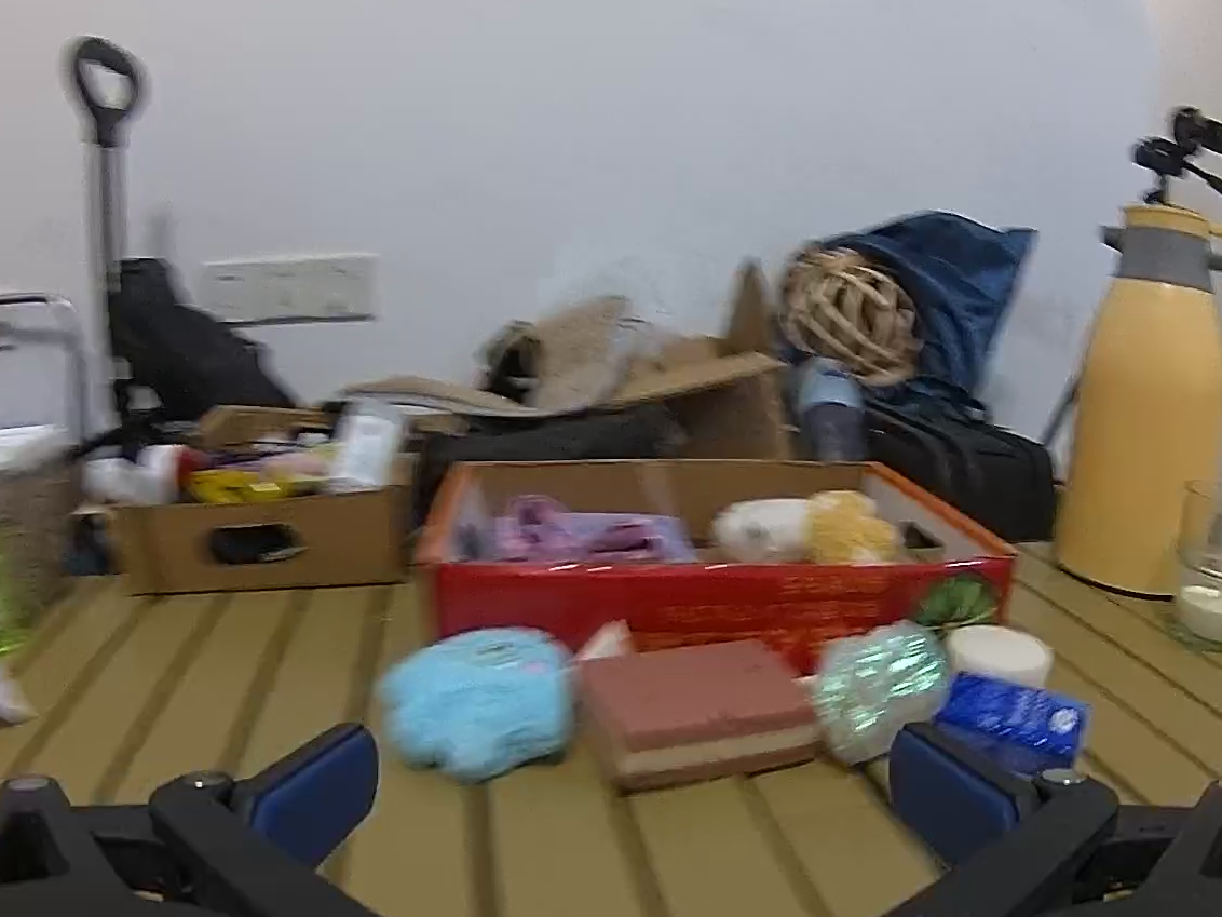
What does the fluffy light-blue plush measure across in cm? Roughly is fine. 9cm
From this vantage point, how far off is the red cardboard box at (792, 608) in cm? Roughly is fine. 42cm
Measure the red cardboard box at (792, 608) to the wicker ball at (846, 310), straight line. (in cm) Roughly is fine. 72cm
Check which of the wicker ball and the fluffy light-blue plush is farther from the camera. the wicker ball
